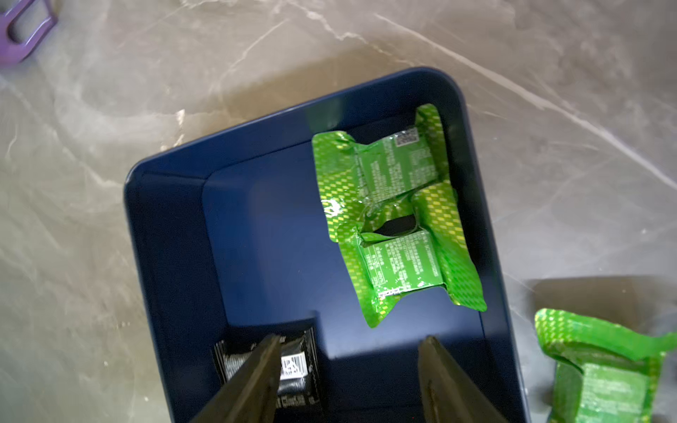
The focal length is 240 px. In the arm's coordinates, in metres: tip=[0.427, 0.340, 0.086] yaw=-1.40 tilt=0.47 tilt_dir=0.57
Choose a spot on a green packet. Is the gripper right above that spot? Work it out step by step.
Green packet: at (384, 181)
Spot straight below the gripper: (363, 294)
Gap right in the image ≈ 0.014 m
Gap up in the image ≈ 0.068 m
Image right, in the arm's axes = (cos(yaw), sin(yaw)) = (cos(-1.40), sin(-1.40)) = (0.170, -0.985)
Image up, in the arm's axes = (-sin(yaw), cos(yaw)) = (0.985, 0.170)
Move = gap right · image right + gap up · image up = 0.014 · (0.170, -0.985) + 0.068 · (0.985, 0.170) = (0.069, -0.002) m
New position = tip + move = (0.427, 0.340) + (0.069, -0.002) = (0.496, 0.338) m
Distance to move = √(0.069² + (-0.002)²) = 0.069 m
Lined up (within 0.02 m)? 0.069 ≥ 0.02, so no
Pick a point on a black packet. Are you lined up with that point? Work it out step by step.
Black packet: at (299, 376)
Spot straight below the gripper: (363, 294)
Gap right in the image ≈ -0.043 m
Gap up in the image ≈ -0.057 m
Image right, in the arm's axes = (cos(yaw), sin(yaw)) = (cos(-1.40), sin(-1.40)) = (0.170, -0.985)
Image up, in the arm's axes = (-sin(yaw), cos(yaw)) = (0.985, 0.170)
Move = gap right · image right + gap up · image up = -0.043 · (0.170, -0.985) + (-0.057) · (0.985, 0.170) = (-0.063, 0.033) m
New position = tip + move = (0.427, 0.340) + (-0.063, 0.033) = (0.364, 0.373) m
Distance to move = √((-0.063)² + 0.033²) = 0.071 m
Lined up (within 0.02 m)? 0.071 ≥ 0.02, so no
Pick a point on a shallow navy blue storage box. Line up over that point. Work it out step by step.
Shallow navy blue storage box: at (241, 262)
Spot straight below the gripper: (363, 294)
Gap right in the image ≈ -0.097 m
Gap up in the image ≈ 0.012 m
Image right, in the arm's axes = (cos(yaw), sin(yaw)) = (cos(-1.40), sin(-1.40)) = (0.170, -0.985)
Image up, in the arm's axes = (-sin(yaw), cos(yaw)) = (0.985, 0.170)
Move = gap right · image right + gap up · image up = -0.097 · (0.170, -0.985) + 0.012 · (0.985, 0.170) = (-0.005, 0.098) m
New position = tip + move = (0.427, 0.340) + (-0.005, 0.098) = (0.422, 0.438) m
Distance to move = √((-0.005)² + 0.098²) = 0.098 m
Lined up already (within 0.02 m)? 0.098 ≥ 0.02, so no
